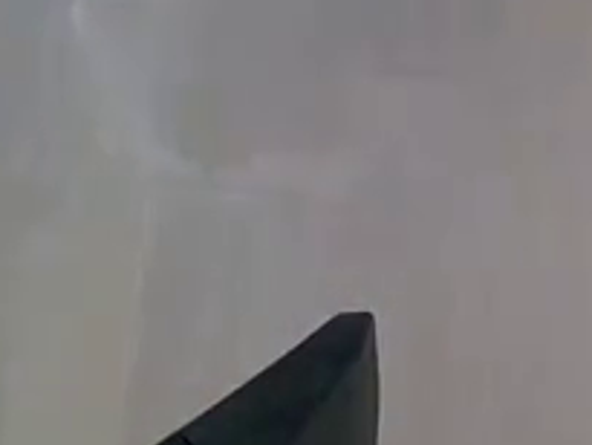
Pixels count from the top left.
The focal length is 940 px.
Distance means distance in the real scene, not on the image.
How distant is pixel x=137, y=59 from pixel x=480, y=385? It comes to 0.11 m.
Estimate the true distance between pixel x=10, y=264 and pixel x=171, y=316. ~0.03 m
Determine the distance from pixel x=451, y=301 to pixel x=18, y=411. They're about 0.09 m apart.
